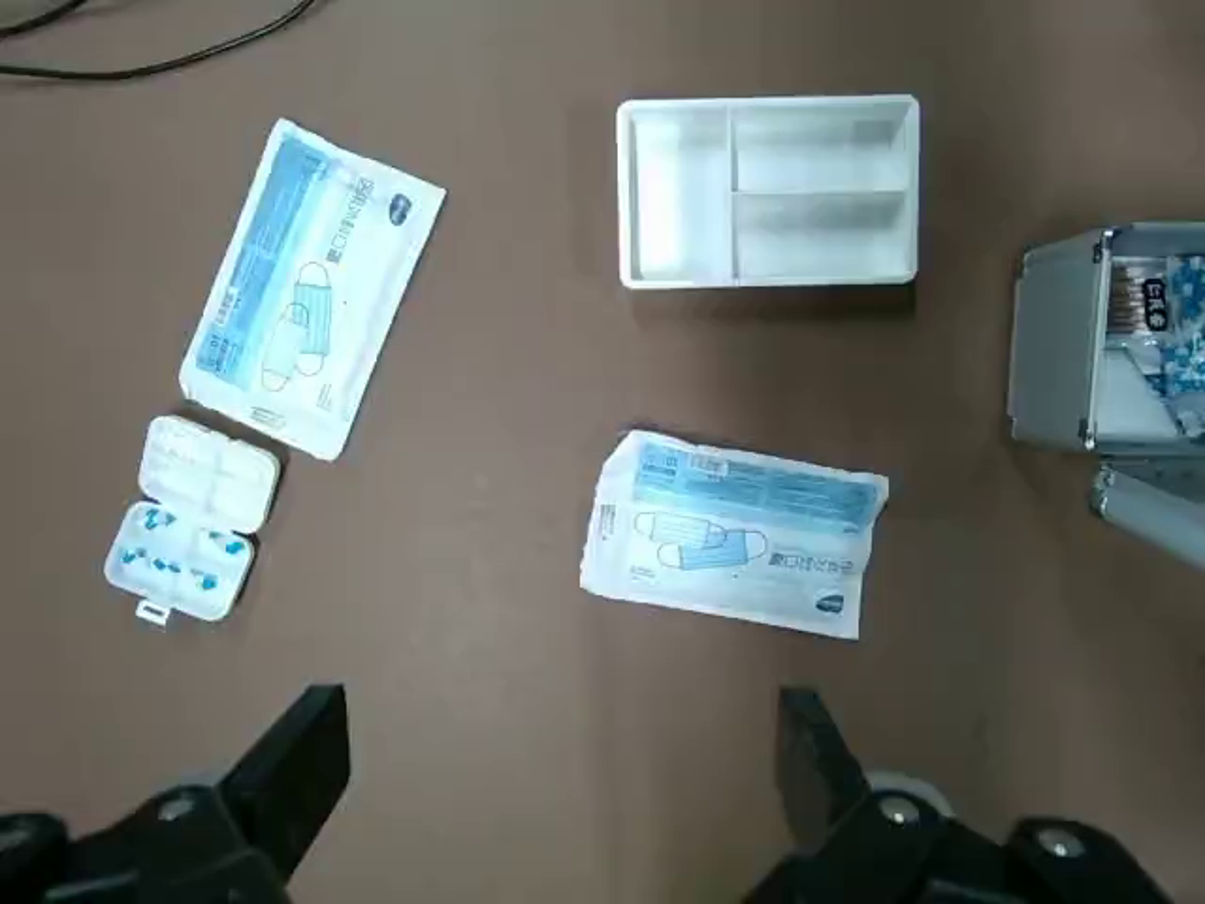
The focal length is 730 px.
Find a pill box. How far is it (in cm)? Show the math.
Location: (181, 554)
Edges: (158, 624), (221, 433)
Span in the image = sqrt((221 - 158)^2 + (624 - 433)^2) = 201 px
Actual span ≈ 17.7 cm
Distance = focal length * actual span / span in the image = 730 * 17.7 / 201 = 64.3 cm
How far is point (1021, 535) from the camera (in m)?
0.631
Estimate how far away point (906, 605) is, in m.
0.638
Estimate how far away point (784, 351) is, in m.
0.615
